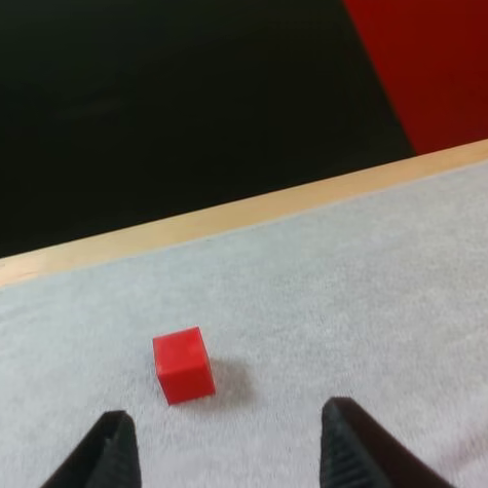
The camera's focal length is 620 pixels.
Say the depth of the red cube. In centimeters, please. Just the number.

46.0

Measure the width of the red cube from the image. In centimeters, please. Just the number.

4.0

